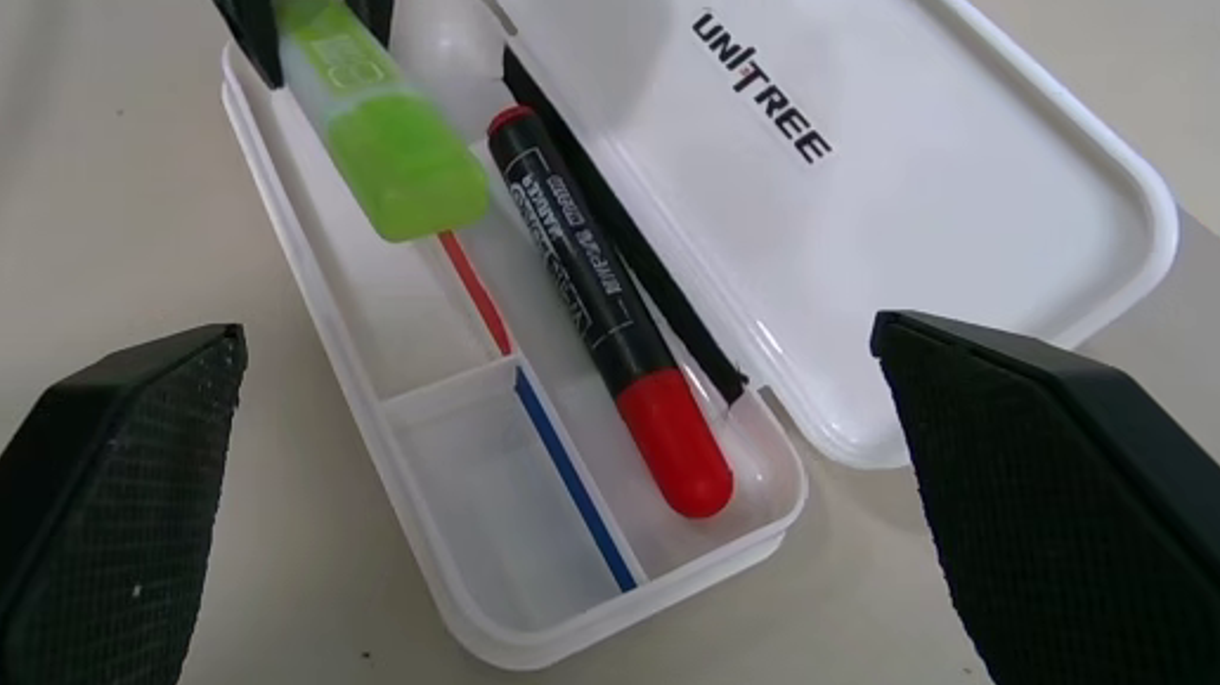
Measure the width of the slim red marker located at 604,308 from the image. Answer in cm.
1.7 cm.
I'd like the distance from the camera to the white hard plastic pencil case located at 457,520.
(a) 219.1 cm
(b) 46.6 cm
(c) 21.5 cm
(d) 101.1 cm
c
